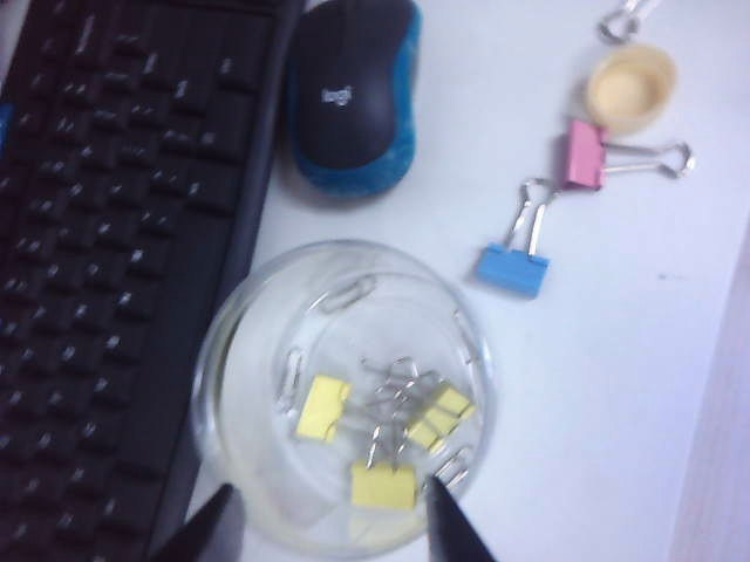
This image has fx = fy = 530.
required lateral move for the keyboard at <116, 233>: left
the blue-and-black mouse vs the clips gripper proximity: the clips
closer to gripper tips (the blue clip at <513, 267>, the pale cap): the blue clip
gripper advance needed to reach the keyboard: 154 mm
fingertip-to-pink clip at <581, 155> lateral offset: right 86 mm
